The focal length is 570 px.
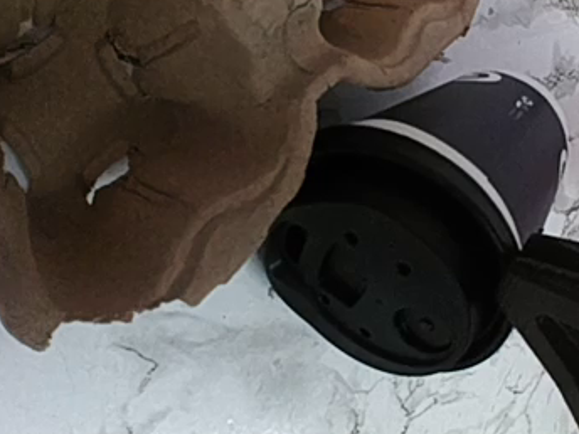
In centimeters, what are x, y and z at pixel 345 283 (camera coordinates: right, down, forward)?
(1.7, 2.1, 17.6)

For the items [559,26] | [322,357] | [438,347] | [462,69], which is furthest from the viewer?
[559,26]

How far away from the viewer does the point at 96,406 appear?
16.4 centimetres

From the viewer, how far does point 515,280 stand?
13.7cm

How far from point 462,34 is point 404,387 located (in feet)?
0.521

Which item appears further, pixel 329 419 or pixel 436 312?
pixel 329 419

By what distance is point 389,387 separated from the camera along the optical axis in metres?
0.246

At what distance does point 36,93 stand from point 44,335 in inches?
2.70

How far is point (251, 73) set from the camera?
15.0 centimetres

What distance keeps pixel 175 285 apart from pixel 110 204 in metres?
0.037

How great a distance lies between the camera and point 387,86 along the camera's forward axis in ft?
0.572

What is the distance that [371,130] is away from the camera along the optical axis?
156 mm

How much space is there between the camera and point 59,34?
0.486 ft

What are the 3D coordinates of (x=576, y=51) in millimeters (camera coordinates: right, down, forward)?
(205, -120, 361)

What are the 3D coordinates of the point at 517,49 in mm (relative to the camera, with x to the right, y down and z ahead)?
(134, -99, 307)

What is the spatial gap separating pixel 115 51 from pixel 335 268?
0.304ft

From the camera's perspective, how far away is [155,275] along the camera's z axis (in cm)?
13.3

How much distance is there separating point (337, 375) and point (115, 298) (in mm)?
123

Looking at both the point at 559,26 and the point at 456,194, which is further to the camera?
the point at 559,26

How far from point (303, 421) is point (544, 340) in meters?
0.111

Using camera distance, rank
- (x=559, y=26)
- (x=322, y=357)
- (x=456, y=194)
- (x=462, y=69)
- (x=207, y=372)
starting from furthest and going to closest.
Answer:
(x=559, y=26) > (x=462, y=69) > (x=322, y=357) > (x=207, y=372) > (x=456, y=194)

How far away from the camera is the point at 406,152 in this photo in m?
0.149
